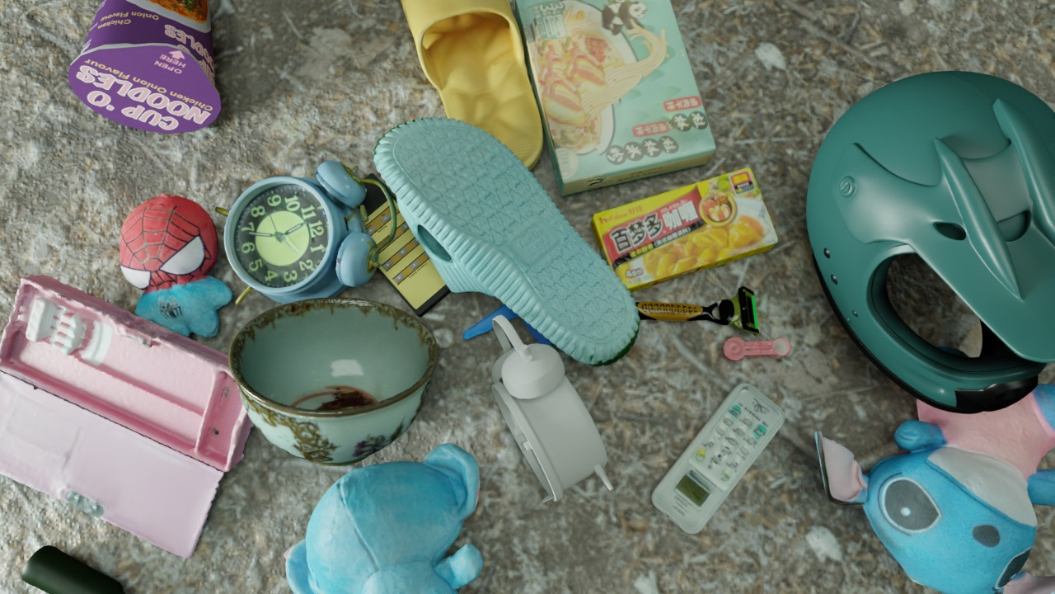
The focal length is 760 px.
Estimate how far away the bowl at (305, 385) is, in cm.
61.6
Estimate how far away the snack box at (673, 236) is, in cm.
68.4
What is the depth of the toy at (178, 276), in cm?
67.0
